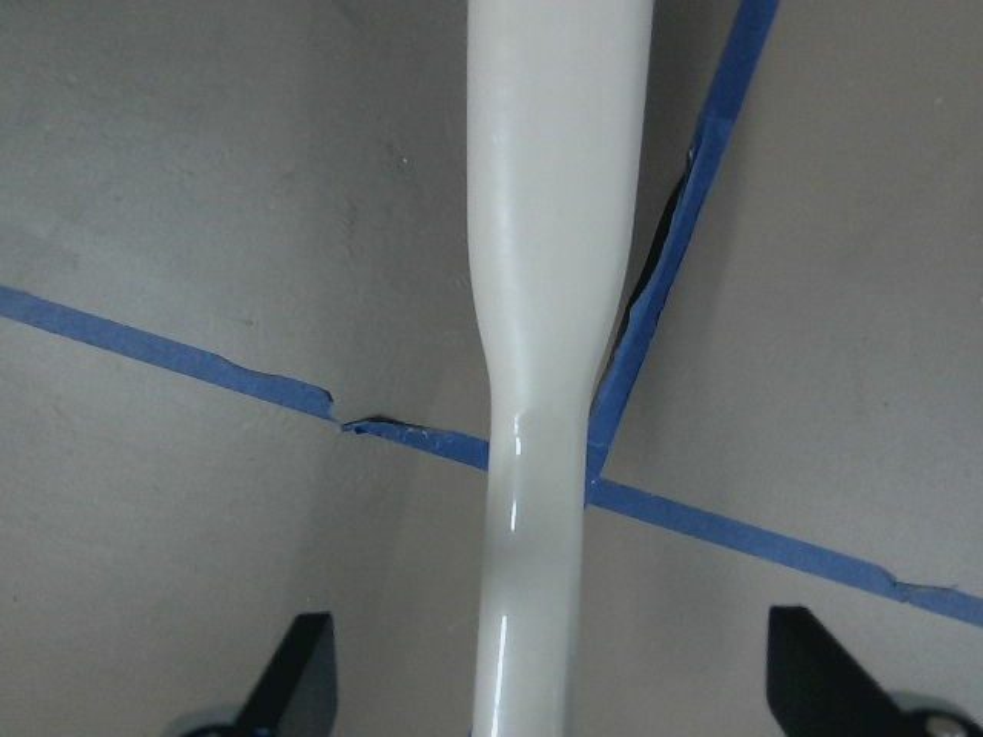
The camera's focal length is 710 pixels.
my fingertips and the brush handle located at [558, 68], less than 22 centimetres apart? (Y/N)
Y
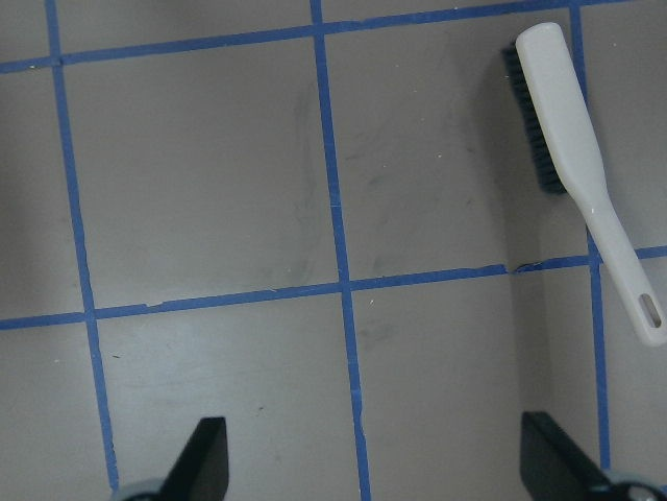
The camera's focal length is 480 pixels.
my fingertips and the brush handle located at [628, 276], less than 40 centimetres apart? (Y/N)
Y
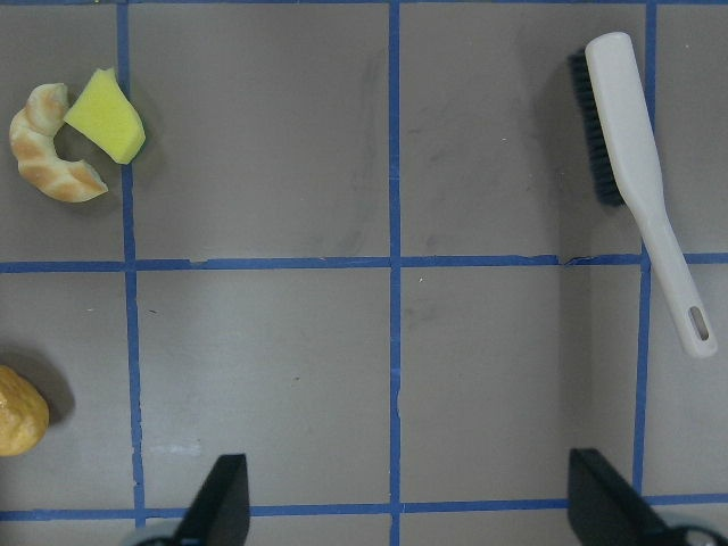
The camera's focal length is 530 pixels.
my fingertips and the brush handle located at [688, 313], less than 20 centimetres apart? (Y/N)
N
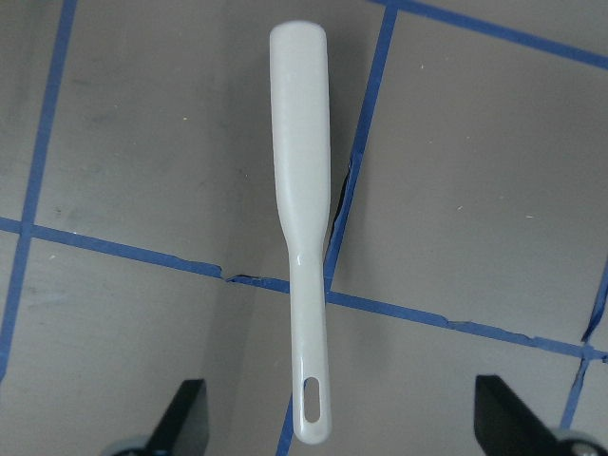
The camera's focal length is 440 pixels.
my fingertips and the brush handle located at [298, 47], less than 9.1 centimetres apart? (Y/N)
N
